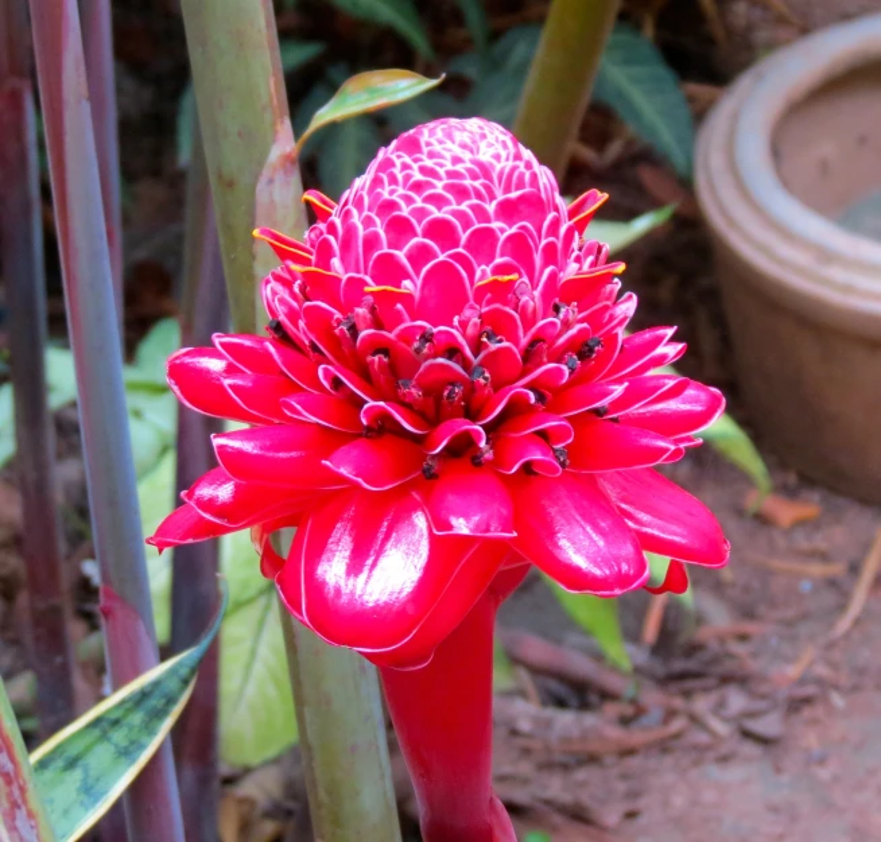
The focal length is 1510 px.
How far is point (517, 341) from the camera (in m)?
0.384
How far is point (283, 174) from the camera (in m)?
0.434
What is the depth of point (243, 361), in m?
0.399
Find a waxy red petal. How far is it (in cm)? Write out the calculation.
Position in the image: (372, 567)
Endpoints: (303, 602), (472, 539)
Span in pixels = sqrt((472 - 303)**2 + (602 - 539)**2) = 180 px
Actual span ~ 4.3 cm
Depth = focal length * actual span / span in pixels = 1510 * 4.3 / 180 = 36.1 cm
